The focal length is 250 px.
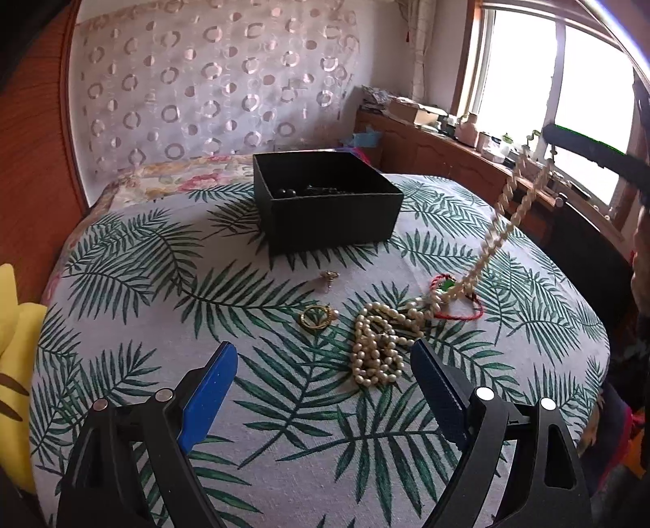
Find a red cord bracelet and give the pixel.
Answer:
(463, 313)

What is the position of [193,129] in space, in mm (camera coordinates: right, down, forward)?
(-1014, -1135, 1491)

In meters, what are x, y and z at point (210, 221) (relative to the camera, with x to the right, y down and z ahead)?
(-0.127, -0.061, 0.253)

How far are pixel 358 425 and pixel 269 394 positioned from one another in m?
0.056

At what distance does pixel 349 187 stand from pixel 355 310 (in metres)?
0.185

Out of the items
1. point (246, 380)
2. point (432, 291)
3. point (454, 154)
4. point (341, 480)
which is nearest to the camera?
point (341, 480)

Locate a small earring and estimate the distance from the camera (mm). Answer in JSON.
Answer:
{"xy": [328, 277], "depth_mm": 200}

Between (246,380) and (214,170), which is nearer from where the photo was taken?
(246,380)

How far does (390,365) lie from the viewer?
15.7 cm

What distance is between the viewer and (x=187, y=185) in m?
0.935

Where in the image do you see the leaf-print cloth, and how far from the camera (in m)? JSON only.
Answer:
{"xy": [134, 293], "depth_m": 0.171}

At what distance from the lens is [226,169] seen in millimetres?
1091

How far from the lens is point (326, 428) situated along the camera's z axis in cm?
12.3

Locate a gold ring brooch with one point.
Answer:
(317, 318)

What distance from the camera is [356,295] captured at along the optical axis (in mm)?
199

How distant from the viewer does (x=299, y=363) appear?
152 millimetres

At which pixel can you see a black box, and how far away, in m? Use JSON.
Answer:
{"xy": [329, 203], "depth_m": 0.201}

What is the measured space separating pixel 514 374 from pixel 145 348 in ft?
0.946

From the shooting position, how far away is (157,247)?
0.214 meters

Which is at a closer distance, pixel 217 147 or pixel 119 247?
pixel 119 247

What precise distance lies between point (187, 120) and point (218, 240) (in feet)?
6.230

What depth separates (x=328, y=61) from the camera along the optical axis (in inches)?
57.80
